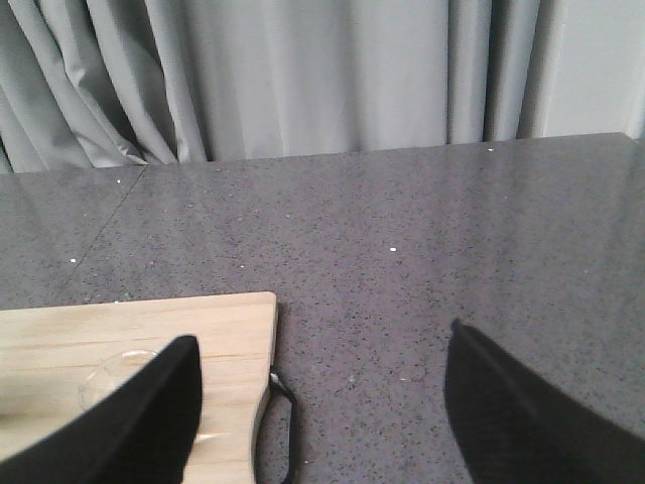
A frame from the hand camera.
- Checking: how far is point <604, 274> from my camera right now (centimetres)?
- 44.6 cm
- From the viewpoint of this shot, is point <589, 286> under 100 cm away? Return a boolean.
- true
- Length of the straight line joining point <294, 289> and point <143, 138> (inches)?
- 14.3 in
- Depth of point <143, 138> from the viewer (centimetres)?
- 68.4 cm
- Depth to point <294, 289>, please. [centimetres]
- 46.1 cm
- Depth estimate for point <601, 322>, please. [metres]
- 0.398 m
